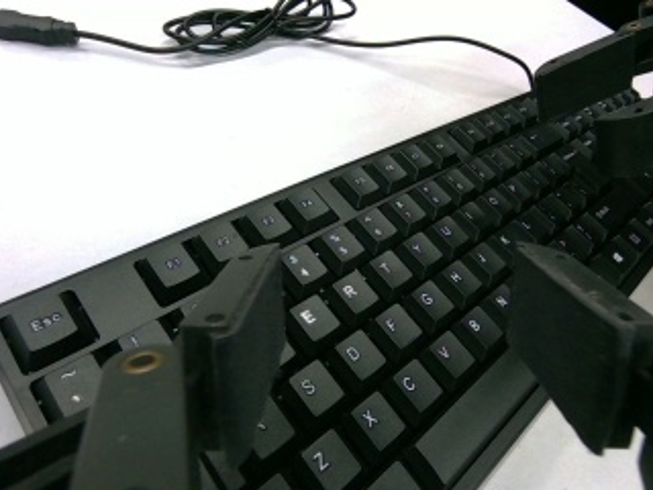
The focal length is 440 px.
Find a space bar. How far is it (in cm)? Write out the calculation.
Location: (451, 444)
Edge pixels: (456, 404), (489, 437)
Size in pixels = sqrt((489 - 456)^2 + (437 - 404)^2) = 47 px
Physical size ≈ 1.5 cm
Distance from the camera = focal length * physical size / size in pixels = 440 * 1.5 / 47 = 14.0 cm
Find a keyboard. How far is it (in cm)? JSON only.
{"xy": [407, 401], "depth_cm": 14.4}
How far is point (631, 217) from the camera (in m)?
0.252
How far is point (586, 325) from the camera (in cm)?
7.6
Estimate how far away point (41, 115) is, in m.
0.196
